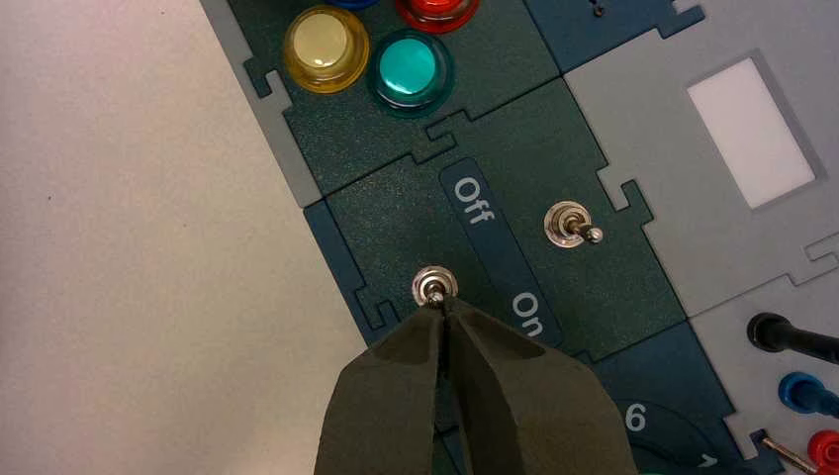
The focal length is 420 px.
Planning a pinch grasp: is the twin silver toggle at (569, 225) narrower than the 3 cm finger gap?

yes

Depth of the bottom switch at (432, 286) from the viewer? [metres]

0.157 m

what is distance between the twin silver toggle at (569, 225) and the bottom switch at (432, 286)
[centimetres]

5.3 cm

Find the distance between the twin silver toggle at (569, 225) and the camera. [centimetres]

14.8 cm

